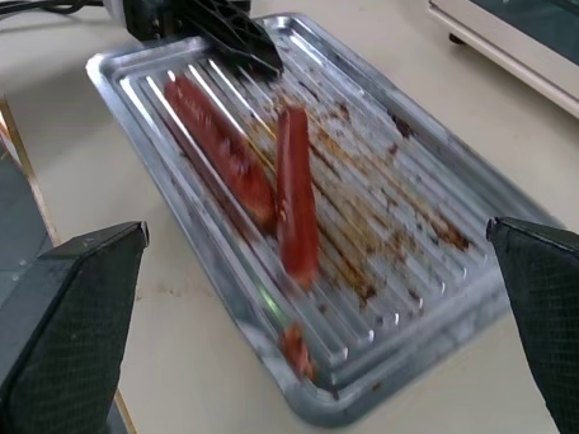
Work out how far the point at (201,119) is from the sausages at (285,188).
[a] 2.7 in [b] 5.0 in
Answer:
a
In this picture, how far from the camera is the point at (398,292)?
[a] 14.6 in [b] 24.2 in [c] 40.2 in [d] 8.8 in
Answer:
d
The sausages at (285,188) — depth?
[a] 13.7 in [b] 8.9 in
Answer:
b
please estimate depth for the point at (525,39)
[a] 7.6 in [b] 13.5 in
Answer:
b
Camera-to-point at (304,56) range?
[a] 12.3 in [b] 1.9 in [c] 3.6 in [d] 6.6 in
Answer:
a
